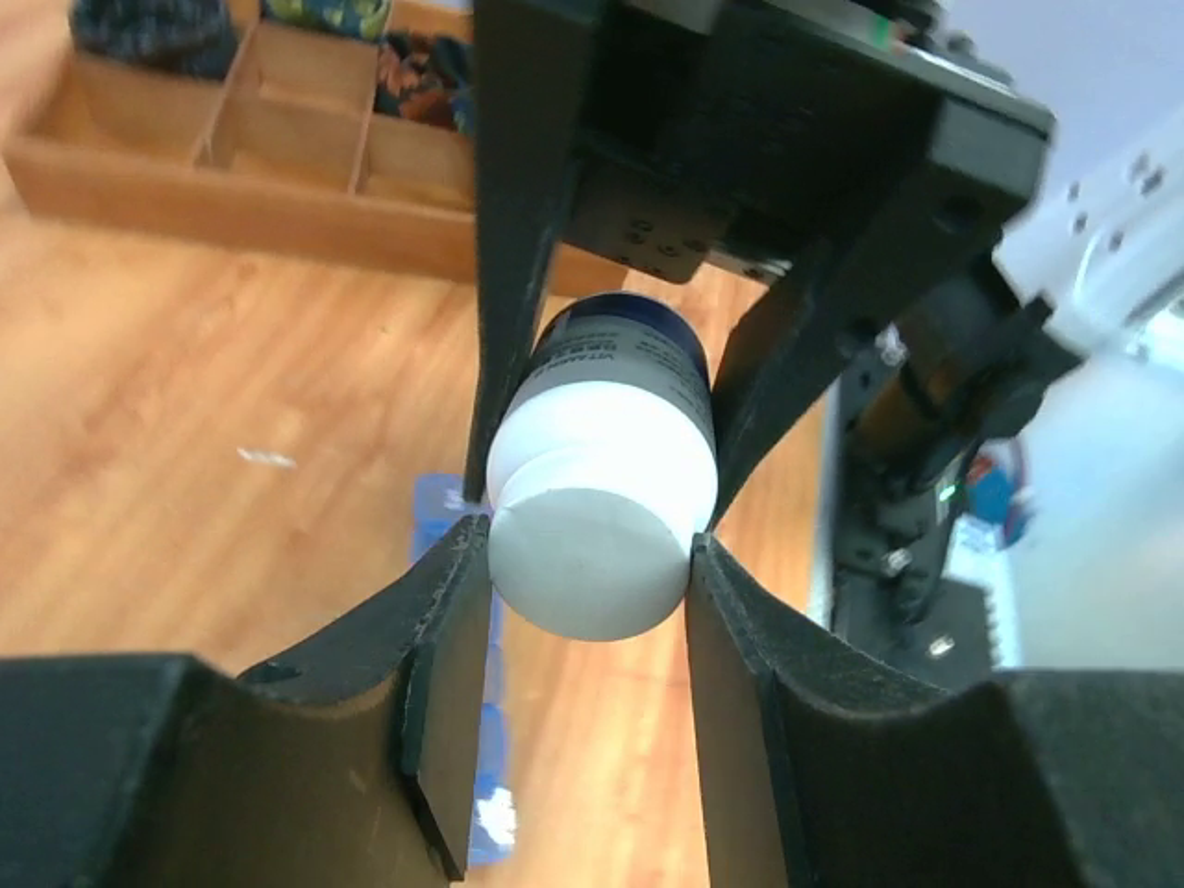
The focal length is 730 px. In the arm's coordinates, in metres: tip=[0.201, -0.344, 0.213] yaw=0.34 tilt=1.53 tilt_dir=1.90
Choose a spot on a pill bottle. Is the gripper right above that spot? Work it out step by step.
Pill bottle: at (602, 454)
Where the gripper would land: (599, 540)
Gap right in the picture ≈ -0.006 m
Gap up in the picture ≈ 0.005 m
Picture right, in the arm's axes = (cos(yaw), sin(yaw)) = (cos(0.34), sin(0.34)) = (0.943, 0.333)
Picture up, in the arm's axes = (-sin(yaw), cos(yaw)) = (-0.333, 0.943)
Move = gap right × picture right + gap up × picture up = -0.006 × (0.943, 0.333) + 0.005 × (-0.333, 0.943) = (-0.007, 0.003) m
New position = tip + move = (0.201, -0.344) + (-0.007, 0.003) = (0.194, -0.341) m
Distance to move = √((-0.007)² + 0.003²) = 0.008 m
Lined up (within 0.02 m)? 0.008 < 0.02, so yes
